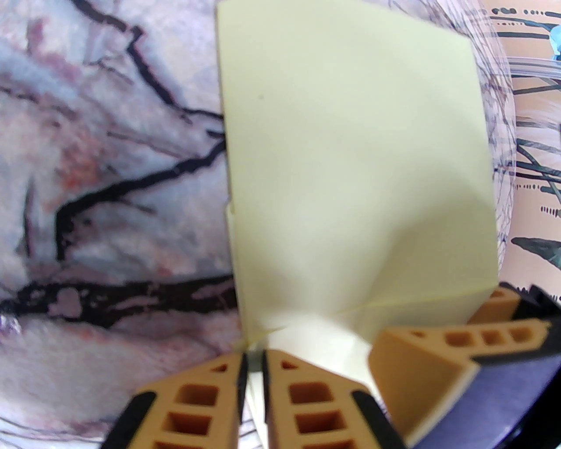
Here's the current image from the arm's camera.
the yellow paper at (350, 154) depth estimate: 0.090 m
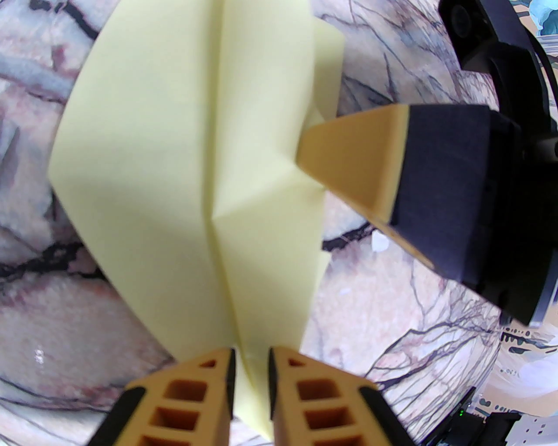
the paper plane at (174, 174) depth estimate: 0.087 m
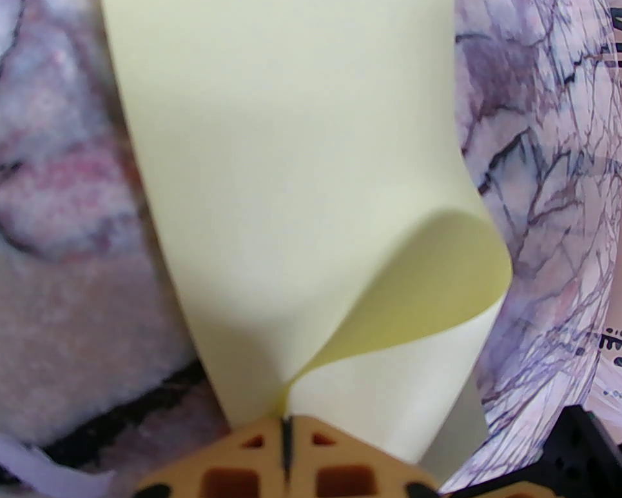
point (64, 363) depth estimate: 0.061 m
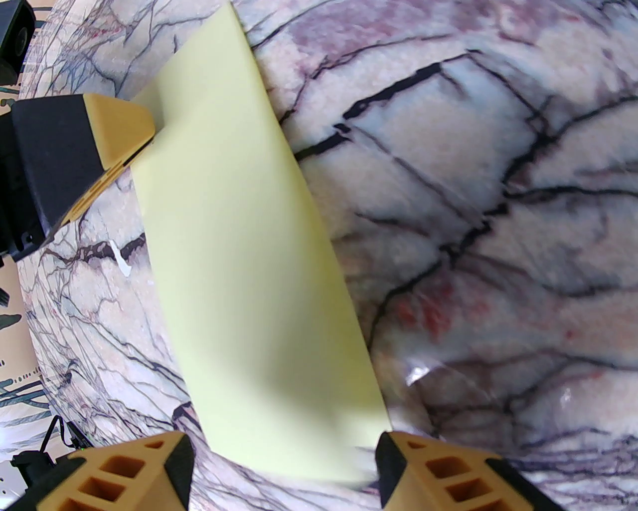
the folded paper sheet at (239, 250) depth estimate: 0.130 m
